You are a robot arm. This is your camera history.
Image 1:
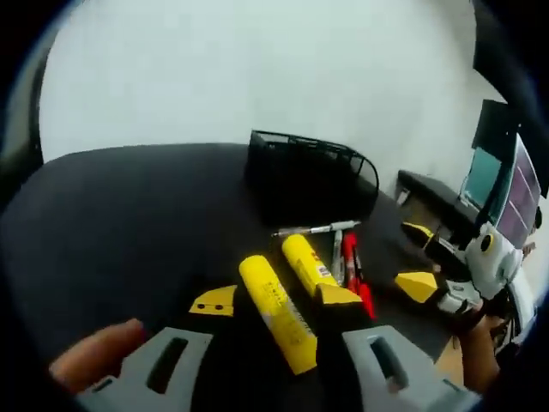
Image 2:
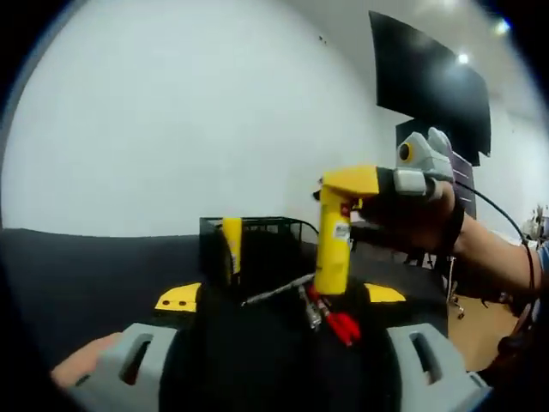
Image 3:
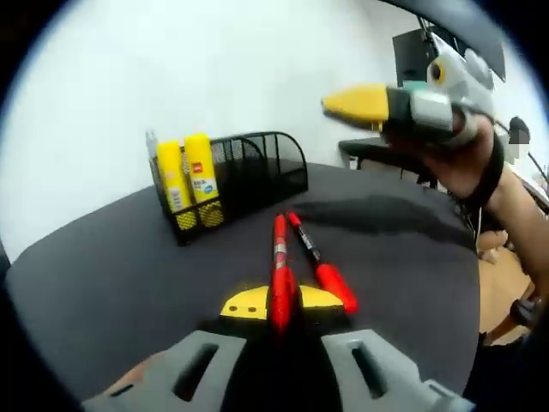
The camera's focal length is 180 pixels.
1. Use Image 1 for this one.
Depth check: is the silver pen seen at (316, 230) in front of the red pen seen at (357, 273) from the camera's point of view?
no
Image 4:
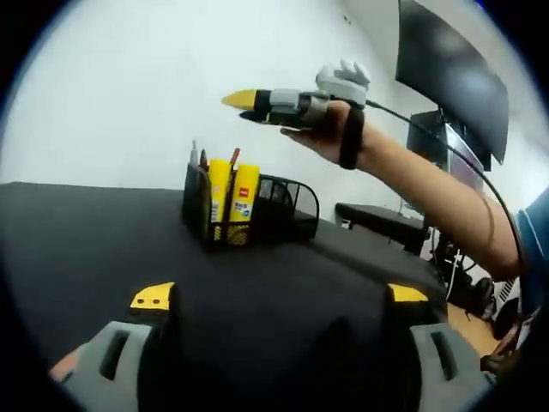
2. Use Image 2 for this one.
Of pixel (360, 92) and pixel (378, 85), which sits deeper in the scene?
pixel (360, 92)
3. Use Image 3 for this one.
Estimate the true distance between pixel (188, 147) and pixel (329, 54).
104.3 cm
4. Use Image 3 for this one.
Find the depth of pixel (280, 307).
9.8 cm
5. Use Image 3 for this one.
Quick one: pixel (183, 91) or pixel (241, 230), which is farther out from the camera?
pixel (183, 91)
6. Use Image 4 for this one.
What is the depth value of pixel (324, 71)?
18.4 cm
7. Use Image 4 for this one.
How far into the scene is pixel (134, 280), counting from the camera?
11.3 cm
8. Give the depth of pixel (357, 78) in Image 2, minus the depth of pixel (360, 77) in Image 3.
27.3 cm
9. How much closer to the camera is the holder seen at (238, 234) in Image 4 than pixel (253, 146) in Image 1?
4.9 cm
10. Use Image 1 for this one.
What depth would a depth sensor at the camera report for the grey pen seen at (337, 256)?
21.3 cm
